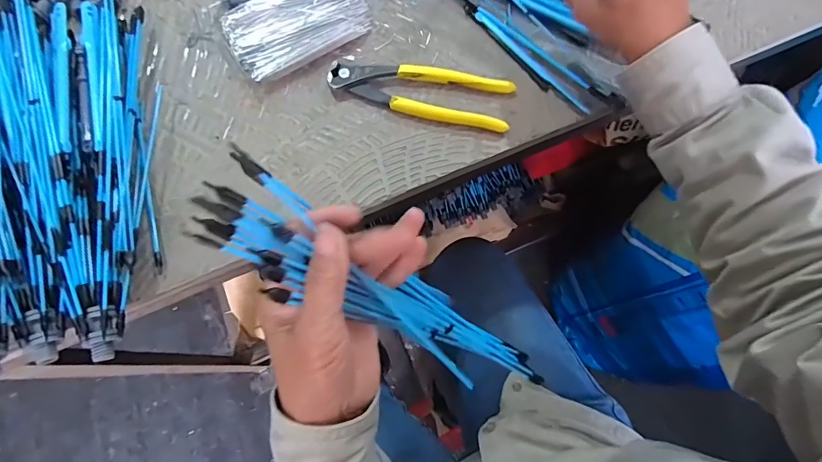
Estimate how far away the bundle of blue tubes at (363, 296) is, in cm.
28.6
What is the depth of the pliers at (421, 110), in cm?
40.0
